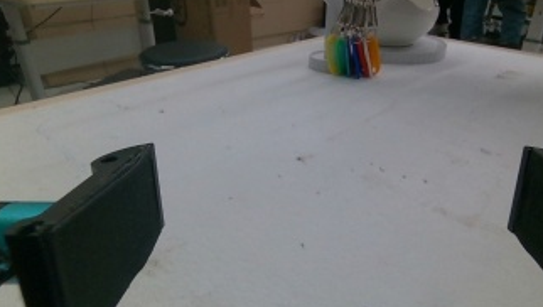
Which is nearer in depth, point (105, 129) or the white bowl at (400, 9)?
Point (105, 129).

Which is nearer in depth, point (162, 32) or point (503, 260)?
Point (503, 260).

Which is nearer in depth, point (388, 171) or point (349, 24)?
Point (388, 171).

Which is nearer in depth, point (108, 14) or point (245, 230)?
Point (245, 230).

